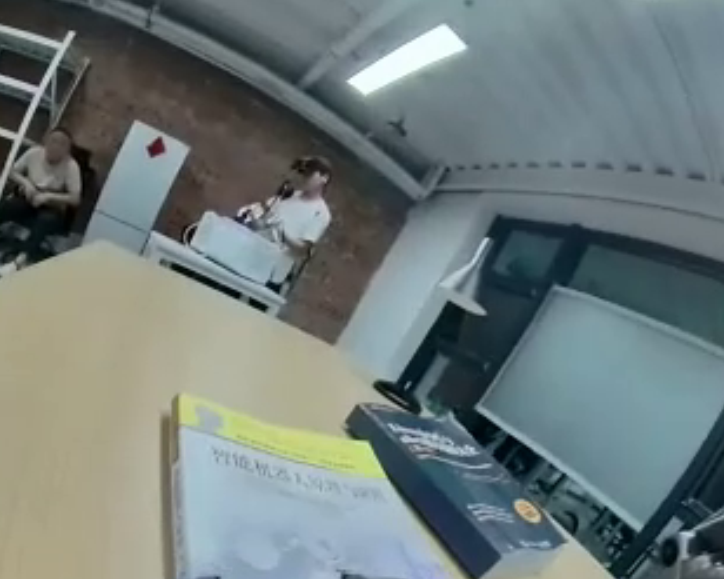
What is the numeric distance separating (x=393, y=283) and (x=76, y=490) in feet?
13.37

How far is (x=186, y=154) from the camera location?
2.86 m

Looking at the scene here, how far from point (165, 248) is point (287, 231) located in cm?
80.9

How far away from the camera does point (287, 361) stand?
2.037ft

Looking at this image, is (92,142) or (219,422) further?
(92,142)

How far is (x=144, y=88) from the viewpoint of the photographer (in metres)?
3.07

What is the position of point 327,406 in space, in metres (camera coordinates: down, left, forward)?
(0.165, 0.046, 0.489)

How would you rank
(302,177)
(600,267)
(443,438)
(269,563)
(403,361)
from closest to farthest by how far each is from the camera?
(269,563) < (443,438) < (302,177) < (600,267) < (403,361)

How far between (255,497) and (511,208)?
151.05 inches

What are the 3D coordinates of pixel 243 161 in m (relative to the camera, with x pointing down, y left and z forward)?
(-1.375, 1.165, 3.639)

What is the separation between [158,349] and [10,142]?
4.00m

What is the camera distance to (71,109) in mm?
2766

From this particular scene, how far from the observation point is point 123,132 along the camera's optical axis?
3.05 metres

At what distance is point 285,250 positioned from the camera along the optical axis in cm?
231.6

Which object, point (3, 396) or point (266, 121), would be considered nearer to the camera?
point (3, 396)

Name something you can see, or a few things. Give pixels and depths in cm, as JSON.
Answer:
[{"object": "white book", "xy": [292, 521], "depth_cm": 16.1}]

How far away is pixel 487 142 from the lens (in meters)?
3.33

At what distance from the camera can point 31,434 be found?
0.12 meters
